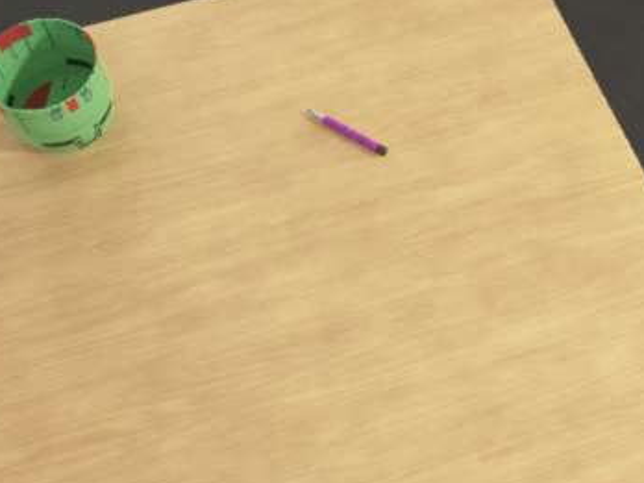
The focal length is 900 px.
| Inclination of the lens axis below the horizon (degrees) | 63 deg |
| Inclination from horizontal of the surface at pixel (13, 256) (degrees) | 0 deg |
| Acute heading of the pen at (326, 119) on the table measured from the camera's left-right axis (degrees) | 34 deg |
